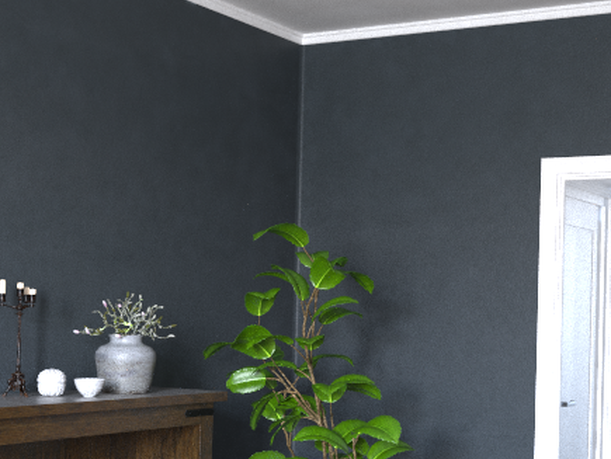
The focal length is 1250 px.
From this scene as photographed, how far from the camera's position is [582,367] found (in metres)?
6.43

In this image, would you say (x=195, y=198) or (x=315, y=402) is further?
(x=195, y=198)

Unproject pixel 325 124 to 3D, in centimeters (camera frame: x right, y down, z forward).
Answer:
(10, -55, 662)

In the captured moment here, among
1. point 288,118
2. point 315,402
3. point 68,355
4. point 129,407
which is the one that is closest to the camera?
point 129,407

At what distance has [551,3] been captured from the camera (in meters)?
5.95

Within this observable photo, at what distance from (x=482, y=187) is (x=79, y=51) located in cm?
211

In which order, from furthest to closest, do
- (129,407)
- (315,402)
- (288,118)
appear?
(288,118)
(315,402)
(129,407)

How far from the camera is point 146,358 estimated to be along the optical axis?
4910 millimetres

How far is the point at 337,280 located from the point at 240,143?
1254mm

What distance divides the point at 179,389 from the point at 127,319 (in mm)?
395

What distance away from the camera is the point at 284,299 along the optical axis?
21.5ft

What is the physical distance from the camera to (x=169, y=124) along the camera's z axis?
18.7ft

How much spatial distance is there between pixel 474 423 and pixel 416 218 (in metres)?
1.07

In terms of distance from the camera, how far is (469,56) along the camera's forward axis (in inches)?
245

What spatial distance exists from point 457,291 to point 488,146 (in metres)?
0.73

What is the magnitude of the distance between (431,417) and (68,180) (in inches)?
88.5

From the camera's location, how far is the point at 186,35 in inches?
229

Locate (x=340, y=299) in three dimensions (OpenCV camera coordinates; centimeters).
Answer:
(15, 30, 529)

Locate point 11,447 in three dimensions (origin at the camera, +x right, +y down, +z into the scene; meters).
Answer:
(-1.12, 0.83, 4.71)

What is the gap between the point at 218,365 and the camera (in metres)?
6.00

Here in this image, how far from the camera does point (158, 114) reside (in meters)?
5.62

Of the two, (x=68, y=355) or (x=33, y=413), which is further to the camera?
(x=68, y=355)

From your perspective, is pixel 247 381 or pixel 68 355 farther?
pixel 247 381
